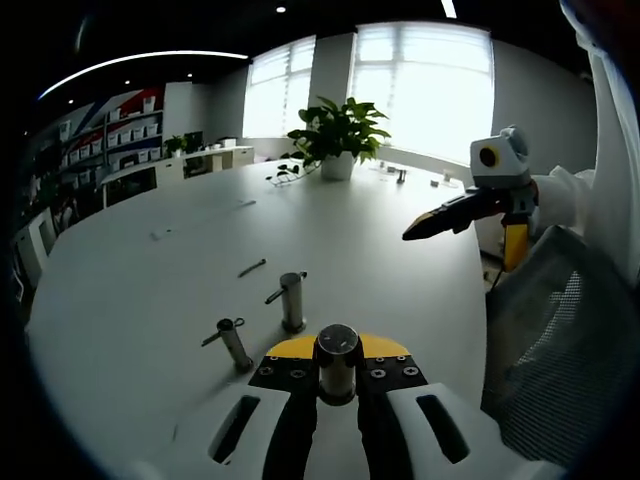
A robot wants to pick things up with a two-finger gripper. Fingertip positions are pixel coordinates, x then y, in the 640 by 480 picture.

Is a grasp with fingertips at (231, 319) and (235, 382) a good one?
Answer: Yes

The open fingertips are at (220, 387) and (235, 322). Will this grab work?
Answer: Yes

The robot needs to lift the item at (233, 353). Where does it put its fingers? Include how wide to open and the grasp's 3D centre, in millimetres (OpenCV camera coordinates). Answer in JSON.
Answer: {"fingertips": [[213, 331], [256, 371]], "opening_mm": 56, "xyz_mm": [-80, 85, 140]}

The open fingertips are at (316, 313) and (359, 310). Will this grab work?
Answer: No

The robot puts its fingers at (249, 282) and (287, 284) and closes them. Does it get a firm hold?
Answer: No

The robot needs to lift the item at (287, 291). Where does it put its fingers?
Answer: [[277, 287], [306, 323]]

